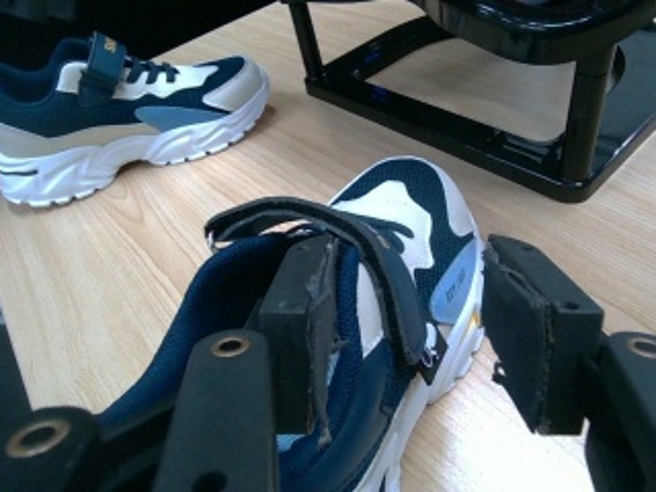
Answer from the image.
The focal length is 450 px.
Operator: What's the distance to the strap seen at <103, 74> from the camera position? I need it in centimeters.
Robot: 30.4 cm
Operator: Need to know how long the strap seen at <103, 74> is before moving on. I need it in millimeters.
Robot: 50 mm
